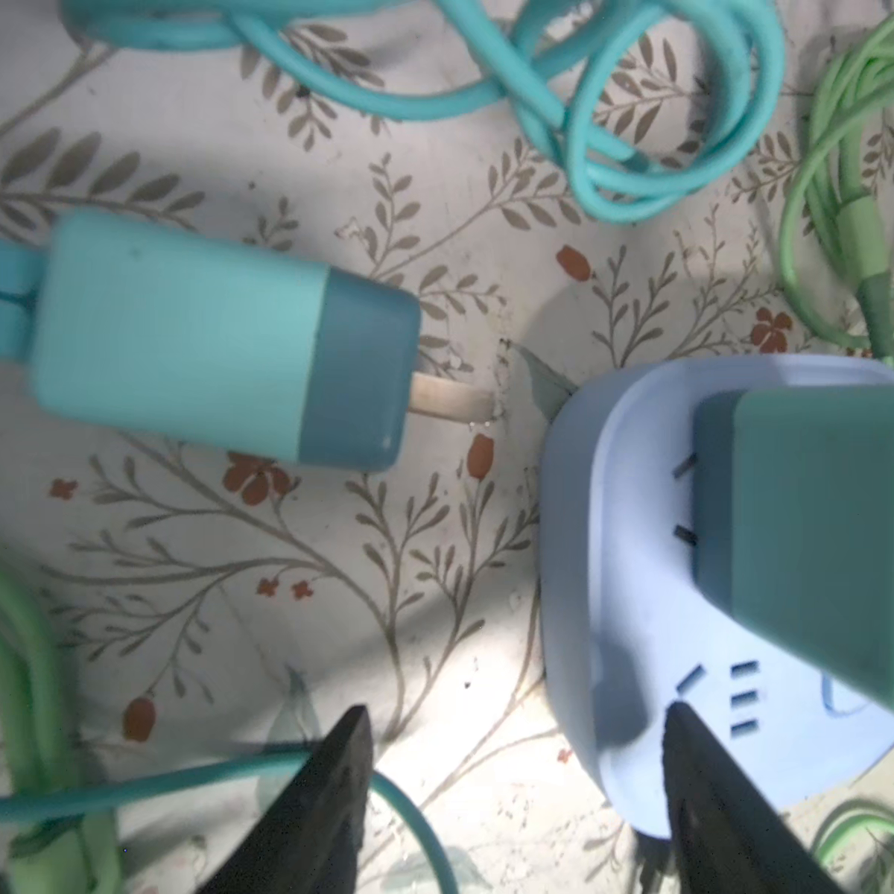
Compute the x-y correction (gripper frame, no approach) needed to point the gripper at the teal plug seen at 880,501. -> 46 mm right; 54 mm up
